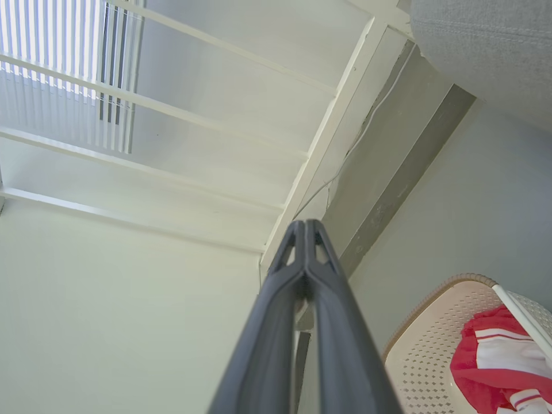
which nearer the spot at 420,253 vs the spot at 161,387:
The spot at 420,253.
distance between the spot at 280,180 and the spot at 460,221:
66.0 cm.
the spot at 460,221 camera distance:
55.3 cm.
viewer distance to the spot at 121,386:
87.7 cm.
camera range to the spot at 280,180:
109.0 cm.
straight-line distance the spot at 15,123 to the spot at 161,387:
90.3 cm.
